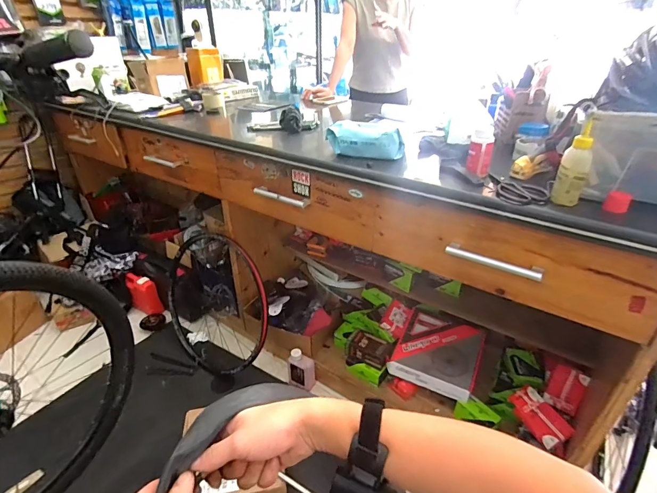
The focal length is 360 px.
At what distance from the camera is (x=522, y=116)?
0.965m

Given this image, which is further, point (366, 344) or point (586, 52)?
point (586, 52)

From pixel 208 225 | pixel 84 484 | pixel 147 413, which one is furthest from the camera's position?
pixel 208 225

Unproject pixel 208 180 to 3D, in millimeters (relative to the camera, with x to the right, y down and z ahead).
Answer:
(-415, -230, 1262)

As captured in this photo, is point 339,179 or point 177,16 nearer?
point 339,179

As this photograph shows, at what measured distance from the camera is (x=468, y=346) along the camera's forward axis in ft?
3.934

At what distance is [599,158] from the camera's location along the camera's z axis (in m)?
0.642

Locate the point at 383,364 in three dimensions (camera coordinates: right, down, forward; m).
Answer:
(0.182, 0.391, 1.203)

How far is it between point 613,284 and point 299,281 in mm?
1054

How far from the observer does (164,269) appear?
171.0 centimetres

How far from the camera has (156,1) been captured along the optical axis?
81.25 inches

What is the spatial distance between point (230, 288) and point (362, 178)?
84.4cm

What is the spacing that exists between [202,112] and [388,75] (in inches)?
41.79

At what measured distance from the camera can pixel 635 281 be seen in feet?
2.064

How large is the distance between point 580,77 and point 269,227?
4.871 ft

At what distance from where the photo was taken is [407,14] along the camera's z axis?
181.8cm

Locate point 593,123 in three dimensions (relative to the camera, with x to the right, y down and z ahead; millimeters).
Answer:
(439, -204, 603)

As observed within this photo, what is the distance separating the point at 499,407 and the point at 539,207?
0.777m

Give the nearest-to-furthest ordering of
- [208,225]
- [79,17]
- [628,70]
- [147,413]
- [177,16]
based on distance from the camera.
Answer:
[628,70]
[147,413]
[208,225]
[79,17]
[177,16]

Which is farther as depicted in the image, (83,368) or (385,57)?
(385,57)

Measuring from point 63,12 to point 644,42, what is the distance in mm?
2348

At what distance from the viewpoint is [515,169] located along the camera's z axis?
2.512ft

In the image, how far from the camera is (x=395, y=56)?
1.904 metres
